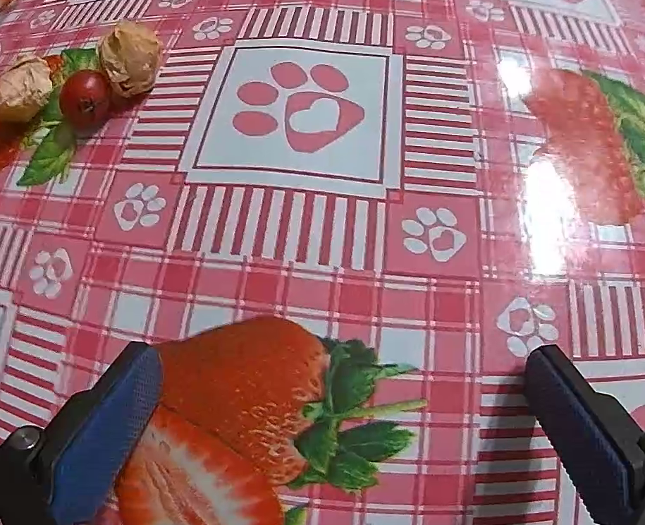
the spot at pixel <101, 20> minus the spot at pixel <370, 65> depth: 2.6 cm
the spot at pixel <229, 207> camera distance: 13.4 cm
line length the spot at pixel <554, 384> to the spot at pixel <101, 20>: 24.9 cm
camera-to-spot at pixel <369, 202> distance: 13.3 cm
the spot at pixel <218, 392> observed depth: 11.2 cm
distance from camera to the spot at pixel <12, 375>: 11.5 cm
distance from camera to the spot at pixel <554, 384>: 9.0 cm
